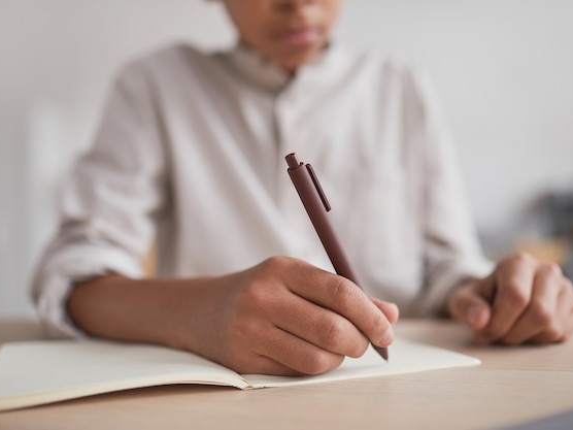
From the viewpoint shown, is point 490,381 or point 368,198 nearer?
point 490,381

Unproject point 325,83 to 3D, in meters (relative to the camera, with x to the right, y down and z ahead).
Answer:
(0.05, -0.18, 0.92)

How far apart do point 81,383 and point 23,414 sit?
0.04 metres

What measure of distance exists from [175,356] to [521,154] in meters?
3.65

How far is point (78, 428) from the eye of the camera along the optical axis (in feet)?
1.12

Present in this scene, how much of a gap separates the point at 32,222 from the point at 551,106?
2888mm

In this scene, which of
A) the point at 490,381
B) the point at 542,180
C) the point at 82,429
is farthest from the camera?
the point at 542,180

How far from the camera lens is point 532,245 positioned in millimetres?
2923

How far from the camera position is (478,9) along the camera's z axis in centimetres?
388

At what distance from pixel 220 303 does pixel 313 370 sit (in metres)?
0.09

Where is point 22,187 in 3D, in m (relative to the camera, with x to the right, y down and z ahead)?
(-1.26, -0.13, 3.18)

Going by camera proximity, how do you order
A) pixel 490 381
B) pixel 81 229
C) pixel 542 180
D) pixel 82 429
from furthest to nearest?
pixel 542 180, pixel 81 229, pixel 490 381, pixel 82 429

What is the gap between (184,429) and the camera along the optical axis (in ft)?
1.10

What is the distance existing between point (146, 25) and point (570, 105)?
8.04ft

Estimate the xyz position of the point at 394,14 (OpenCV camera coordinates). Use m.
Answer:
(0.63, -1.16, 3.89)

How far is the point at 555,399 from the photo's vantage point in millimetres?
382

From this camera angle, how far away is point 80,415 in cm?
37

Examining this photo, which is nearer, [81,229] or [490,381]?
[490,381]

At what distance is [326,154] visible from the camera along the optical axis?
0.90 meters

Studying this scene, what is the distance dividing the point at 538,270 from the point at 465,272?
189 millimetres

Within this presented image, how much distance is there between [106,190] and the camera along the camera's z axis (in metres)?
0.80

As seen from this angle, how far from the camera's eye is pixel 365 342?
0.44 meters
